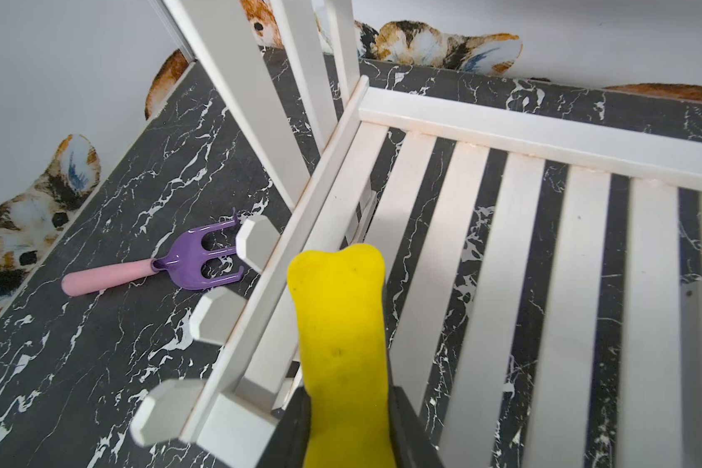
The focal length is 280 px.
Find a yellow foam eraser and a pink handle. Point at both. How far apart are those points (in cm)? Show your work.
Yellow foam eraser: at (350, 354), depth ≈ 8.5 cm
Pink handle: at (92, 280), depth ≈ 31.6 cm
Gap in the image plane ≈ 29.2 cm
Depth gap = 31.6 - 8.5 = 23.1 cm
Straight-line distance = √(gap in the image plane² + depth gap²) = √(29.2² + 23.1²) = 37.2 cm
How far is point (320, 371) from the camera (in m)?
0.084
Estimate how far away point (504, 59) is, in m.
0.378
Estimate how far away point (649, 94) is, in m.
0.345
